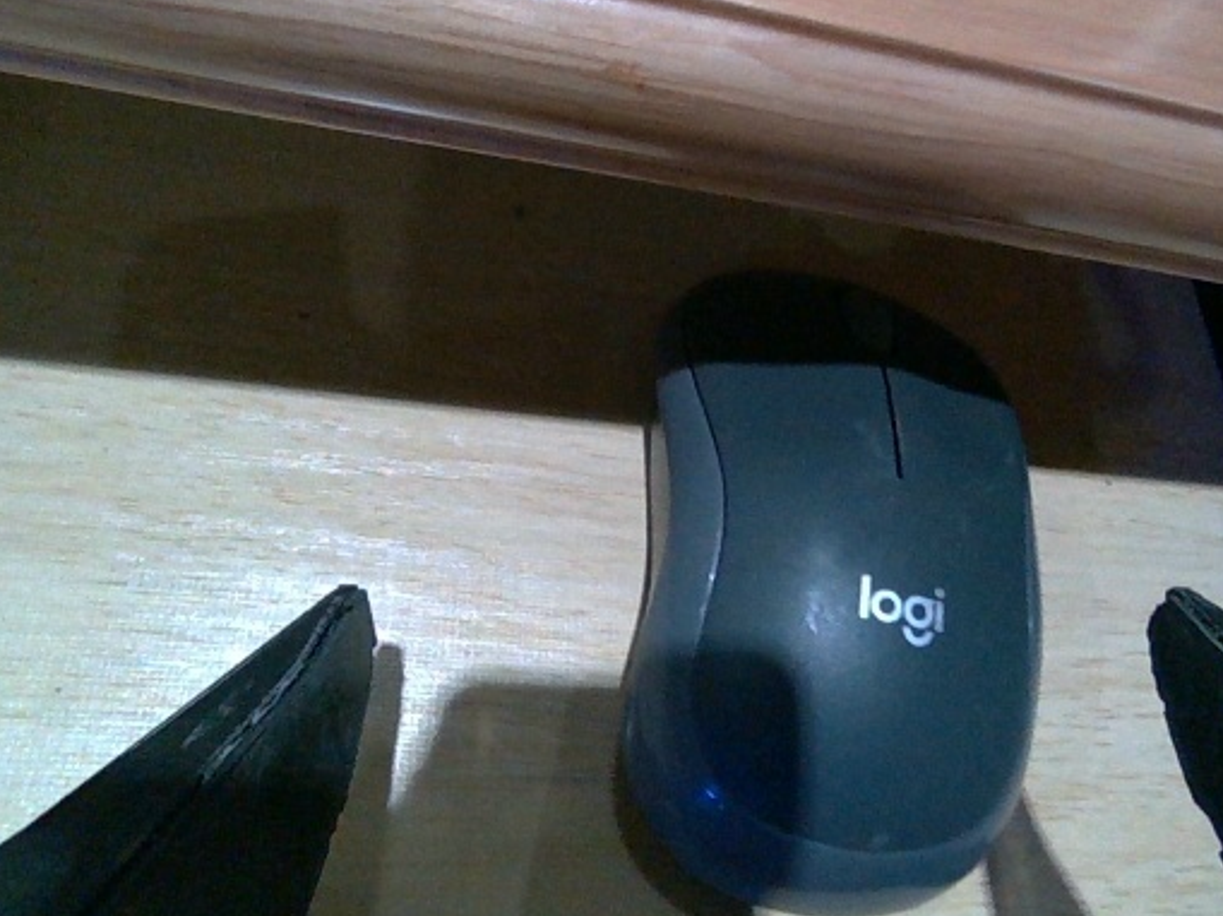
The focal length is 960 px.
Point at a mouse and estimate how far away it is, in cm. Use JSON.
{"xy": [832, 619], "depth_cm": 11.5}
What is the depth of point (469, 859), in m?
0.120
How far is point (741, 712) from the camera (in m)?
0.110
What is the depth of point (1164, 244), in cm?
9.7
